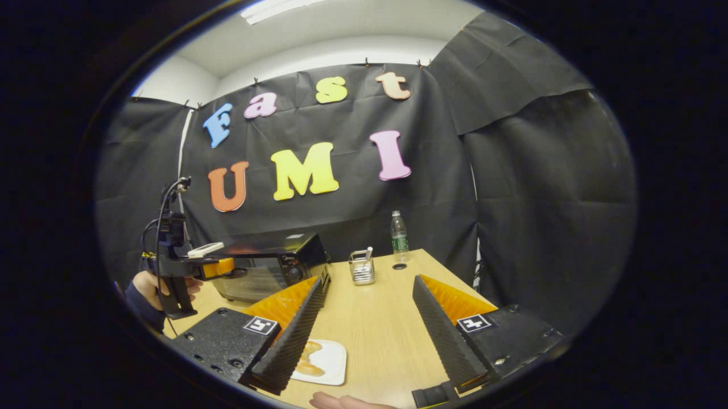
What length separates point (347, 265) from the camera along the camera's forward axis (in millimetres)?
723

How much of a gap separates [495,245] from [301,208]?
40.38 inches

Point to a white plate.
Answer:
(321, 362)

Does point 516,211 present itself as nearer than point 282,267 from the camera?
No

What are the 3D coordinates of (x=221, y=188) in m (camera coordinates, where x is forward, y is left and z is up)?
(0.826, 0.859, 0.131)

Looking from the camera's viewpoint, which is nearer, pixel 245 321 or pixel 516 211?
pixel 245 321

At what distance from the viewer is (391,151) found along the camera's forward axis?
3.003ft

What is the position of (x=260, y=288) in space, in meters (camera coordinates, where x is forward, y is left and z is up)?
(0.387, 0.286, -0.247)

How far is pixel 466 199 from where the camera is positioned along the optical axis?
35.29 inches

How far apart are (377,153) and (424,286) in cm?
88.9

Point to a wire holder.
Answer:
[361, 267]

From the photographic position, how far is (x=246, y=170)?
0.85 meters

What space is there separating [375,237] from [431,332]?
0.82 meters

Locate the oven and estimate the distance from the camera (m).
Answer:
[267, 263], 0.382 m

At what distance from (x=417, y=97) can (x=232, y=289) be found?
139.7cm

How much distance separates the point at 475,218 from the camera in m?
0.89

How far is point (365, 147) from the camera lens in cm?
91.9

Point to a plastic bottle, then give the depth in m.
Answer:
(398, 234), 0.672 m

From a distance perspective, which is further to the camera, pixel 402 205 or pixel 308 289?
pixel 402 205

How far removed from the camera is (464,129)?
85.8 centimetres

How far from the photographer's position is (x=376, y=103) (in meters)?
0.92
